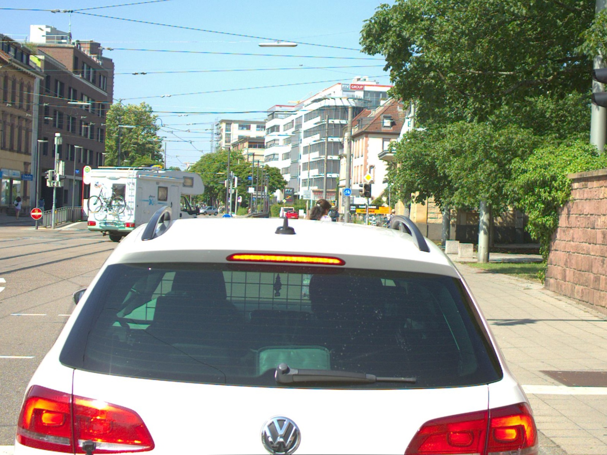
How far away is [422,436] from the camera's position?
11.9 ft

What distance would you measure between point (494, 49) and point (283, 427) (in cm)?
2487

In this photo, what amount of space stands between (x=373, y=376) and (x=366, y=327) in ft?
0.61

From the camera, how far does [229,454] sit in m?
3.61

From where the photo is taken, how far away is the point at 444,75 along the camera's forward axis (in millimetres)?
27817

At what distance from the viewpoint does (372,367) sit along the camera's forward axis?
12.2ft

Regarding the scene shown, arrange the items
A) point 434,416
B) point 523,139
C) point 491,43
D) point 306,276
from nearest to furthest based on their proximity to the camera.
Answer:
point 434,416 → point 306,276 → point 491,43 → point 523,139

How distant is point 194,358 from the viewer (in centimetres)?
369

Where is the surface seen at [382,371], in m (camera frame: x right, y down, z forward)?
(0.23, 0.41, 3.70)

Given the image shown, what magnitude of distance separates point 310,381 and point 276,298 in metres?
0.32

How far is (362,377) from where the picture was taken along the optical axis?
3.70 metres

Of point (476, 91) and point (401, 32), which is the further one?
point (476, 91)

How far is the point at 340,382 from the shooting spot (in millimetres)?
3712

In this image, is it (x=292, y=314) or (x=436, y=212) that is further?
(x=436, y=212)

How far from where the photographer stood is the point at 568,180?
70.8 feet

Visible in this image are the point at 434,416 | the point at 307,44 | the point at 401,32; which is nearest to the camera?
the point at 434,416

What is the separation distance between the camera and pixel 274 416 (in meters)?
3.59

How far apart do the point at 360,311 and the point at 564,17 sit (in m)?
22.8

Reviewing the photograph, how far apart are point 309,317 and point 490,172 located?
35175mm

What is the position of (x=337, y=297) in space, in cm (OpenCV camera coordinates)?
(10, 21, 392)

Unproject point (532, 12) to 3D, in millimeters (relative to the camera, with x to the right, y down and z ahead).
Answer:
(4078, -3817, 23141)

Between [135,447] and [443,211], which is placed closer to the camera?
[135,447]

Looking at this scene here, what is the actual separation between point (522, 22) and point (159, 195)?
27987 millimetres
